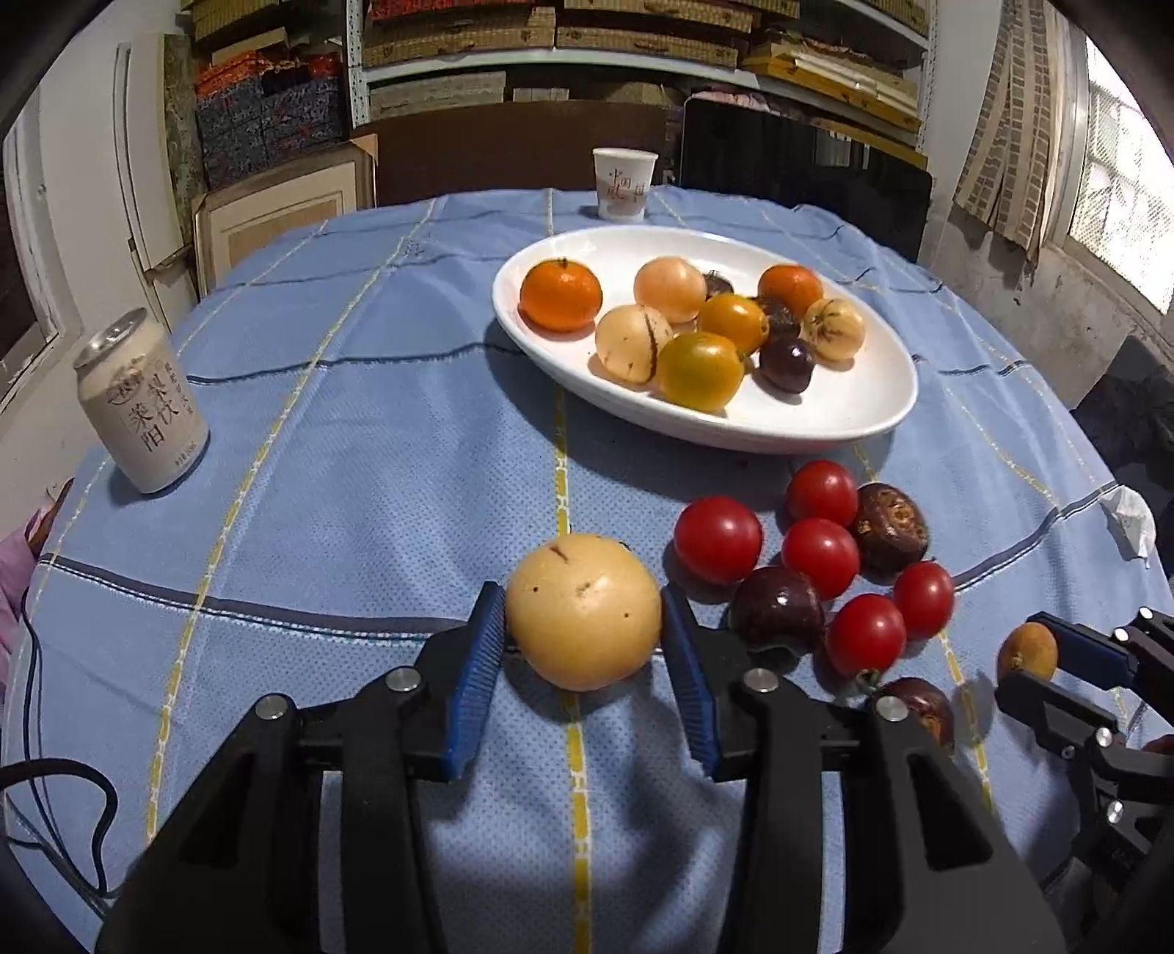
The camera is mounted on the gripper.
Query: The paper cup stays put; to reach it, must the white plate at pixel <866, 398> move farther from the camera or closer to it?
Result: Farther
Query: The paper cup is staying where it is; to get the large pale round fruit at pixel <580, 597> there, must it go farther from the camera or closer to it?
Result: Farther
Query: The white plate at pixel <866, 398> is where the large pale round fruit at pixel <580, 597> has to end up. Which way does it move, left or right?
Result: Right
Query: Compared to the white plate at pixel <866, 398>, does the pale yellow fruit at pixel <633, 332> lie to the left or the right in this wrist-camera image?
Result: Left
